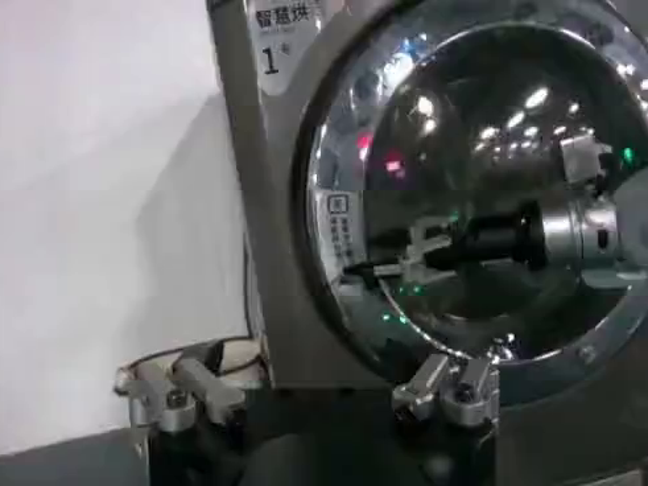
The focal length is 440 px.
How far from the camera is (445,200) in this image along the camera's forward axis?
0.567 m

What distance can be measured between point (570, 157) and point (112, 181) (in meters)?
1.056

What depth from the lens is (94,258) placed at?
1.124 m

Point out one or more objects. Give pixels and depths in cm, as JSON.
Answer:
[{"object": "door", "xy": [487, 172], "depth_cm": 57.1}, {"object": "sticker", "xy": [337, 229], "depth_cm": 53.8}]

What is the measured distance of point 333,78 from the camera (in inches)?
21.14

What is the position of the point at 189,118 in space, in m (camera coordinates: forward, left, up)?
(1.200, 0.379, 0.350)

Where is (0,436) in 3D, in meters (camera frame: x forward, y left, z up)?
(1.051, 0.837, -0.501)

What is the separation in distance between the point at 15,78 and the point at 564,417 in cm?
143.0

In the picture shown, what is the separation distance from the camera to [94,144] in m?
1.139

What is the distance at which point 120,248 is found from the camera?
3.741 feet

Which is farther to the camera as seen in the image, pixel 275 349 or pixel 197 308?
pixel 197 308

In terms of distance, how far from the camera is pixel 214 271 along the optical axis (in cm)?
119.5

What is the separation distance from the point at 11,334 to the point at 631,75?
1.367m

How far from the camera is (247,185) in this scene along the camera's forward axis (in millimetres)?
553

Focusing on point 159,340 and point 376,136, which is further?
point 159,340

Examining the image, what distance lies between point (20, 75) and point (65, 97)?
0.127 metres

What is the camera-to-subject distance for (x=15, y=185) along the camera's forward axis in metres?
1.090
